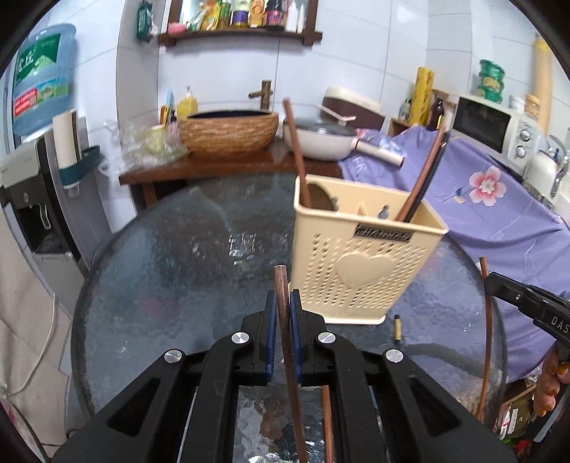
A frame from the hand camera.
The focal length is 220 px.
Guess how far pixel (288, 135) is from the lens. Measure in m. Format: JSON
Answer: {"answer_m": 0.710}
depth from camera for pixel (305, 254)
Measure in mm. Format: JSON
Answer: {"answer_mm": 185}
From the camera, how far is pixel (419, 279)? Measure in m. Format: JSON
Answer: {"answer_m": 0.325}
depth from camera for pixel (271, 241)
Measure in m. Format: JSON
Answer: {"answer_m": 0.378}
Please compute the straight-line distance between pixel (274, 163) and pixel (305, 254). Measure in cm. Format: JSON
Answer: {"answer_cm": 56.4}
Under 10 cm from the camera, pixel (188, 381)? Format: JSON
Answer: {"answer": true}
